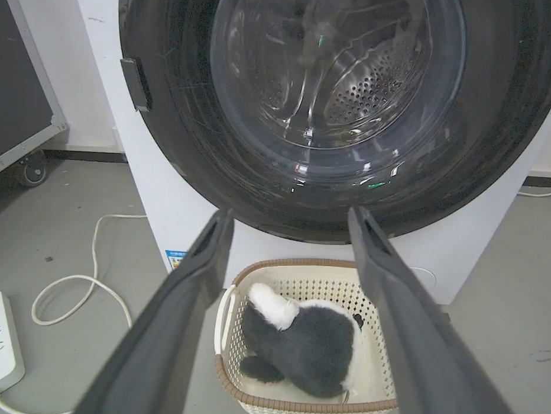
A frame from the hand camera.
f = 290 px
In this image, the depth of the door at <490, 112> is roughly 31 centimeters.
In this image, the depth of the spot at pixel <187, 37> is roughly 34 centimeters.
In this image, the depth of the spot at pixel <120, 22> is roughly 31 centimeters.
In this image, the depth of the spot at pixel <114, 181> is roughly 108 centimeters.
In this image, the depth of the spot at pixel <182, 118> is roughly 39 centimeters.
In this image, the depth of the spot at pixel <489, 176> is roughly 34 centimeters.
